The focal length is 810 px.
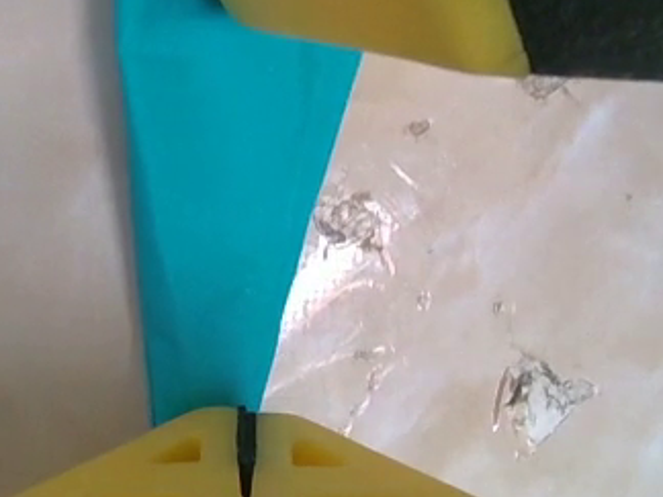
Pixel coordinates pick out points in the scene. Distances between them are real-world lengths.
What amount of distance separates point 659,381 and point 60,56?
0.343ft

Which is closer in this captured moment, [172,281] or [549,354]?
[172,281]

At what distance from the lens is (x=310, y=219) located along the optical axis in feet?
0.33

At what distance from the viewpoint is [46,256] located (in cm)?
8.5

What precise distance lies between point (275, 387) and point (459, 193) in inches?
1.42

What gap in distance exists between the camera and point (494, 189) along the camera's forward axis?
0.12m

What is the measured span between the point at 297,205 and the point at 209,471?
1.36 inches

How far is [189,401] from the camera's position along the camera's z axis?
0.10 meters

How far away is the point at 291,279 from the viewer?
0.329 feet

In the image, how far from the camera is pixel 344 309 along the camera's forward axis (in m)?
0.10

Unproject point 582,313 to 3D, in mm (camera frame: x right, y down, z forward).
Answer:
(37, 9, 126)

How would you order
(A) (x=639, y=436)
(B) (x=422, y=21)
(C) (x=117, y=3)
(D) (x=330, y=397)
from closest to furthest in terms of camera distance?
1. (B) (x=422, y=21)
2. (C) (x=117, y=3)
3. (D) (x=330, y=397)
4. (A) (x=639, y=436)

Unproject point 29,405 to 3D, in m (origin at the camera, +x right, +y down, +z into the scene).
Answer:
(-0.033, 0.017, 0.087)

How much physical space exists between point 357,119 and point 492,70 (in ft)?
0.14

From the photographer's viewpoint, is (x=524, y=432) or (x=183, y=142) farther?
(x=524, y=432)

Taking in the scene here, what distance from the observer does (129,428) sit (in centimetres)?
9.3

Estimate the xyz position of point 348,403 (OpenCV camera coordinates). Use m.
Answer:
(0.002, 0.020, 0.107)

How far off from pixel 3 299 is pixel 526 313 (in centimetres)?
7.3

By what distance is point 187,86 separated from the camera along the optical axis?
0.09 meters

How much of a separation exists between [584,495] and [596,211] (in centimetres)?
4.3

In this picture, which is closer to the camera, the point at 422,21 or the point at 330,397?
the point at 422,21

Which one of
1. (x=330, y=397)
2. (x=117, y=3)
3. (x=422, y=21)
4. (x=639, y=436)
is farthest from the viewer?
(x=639, y=436)

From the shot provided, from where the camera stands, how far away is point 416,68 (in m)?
0.11
